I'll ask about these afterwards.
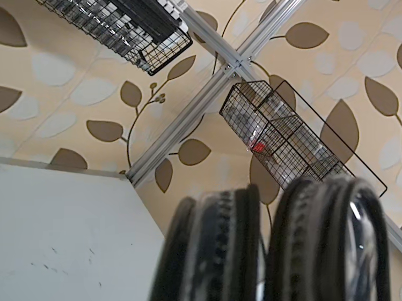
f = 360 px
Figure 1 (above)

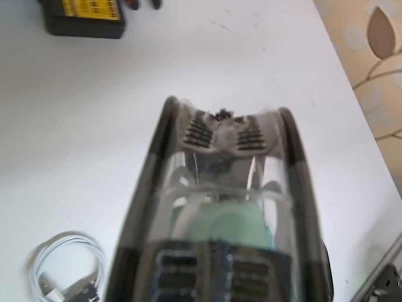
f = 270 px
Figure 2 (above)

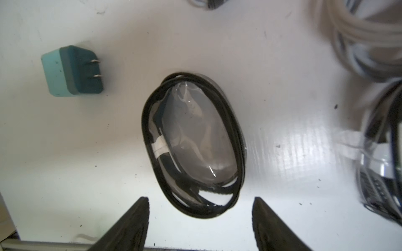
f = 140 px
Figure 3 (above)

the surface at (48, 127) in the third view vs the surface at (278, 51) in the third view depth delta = 86 mm
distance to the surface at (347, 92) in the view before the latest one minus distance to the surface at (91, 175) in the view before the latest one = 291 mm
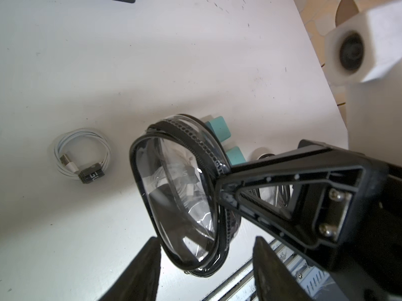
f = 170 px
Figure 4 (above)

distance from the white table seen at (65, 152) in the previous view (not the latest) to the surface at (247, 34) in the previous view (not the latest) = 253 mm
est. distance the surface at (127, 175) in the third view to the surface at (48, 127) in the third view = 133 mm
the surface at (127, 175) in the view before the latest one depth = 165 mm
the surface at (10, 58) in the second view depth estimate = 297 mm
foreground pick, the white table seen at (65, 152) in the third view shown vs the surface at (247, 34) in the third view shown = the surface at (247, 34) in the third view shown
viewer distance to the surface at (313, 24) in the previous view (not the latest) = 95 mm
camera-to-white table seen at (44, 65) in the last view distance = 234 mm
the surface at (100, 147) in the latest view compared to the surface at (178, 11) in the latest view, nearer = the surface at (100, 147) in the latest view
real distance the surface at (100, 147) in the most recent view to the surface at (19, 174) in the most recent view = 86 mm
